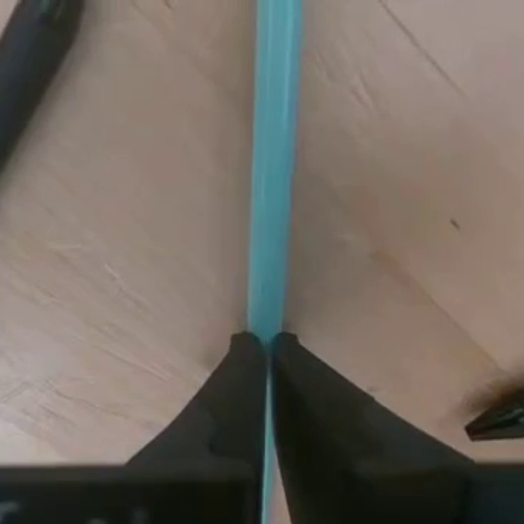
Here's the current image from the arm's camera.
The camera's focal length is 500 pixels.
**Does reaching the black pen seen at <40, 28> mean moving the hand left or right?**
left

